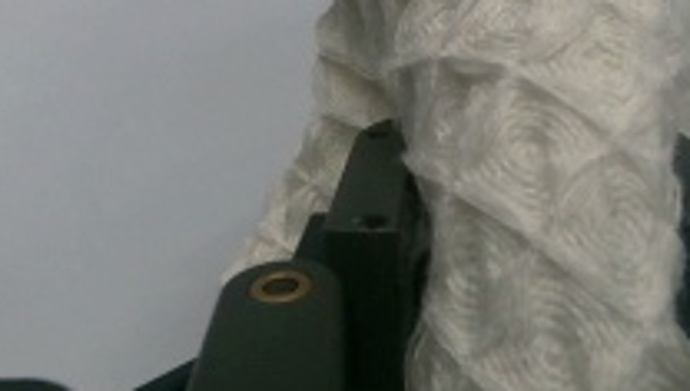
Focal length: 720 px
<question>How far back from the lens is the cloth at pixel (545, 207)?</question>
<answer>7.3 centimeters.</answer>
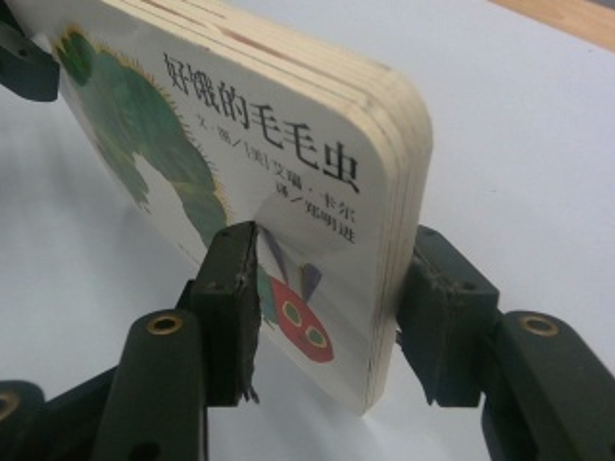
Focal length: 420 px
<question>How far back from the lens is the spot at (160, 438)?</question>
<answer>4.8 centimeters.</answer>
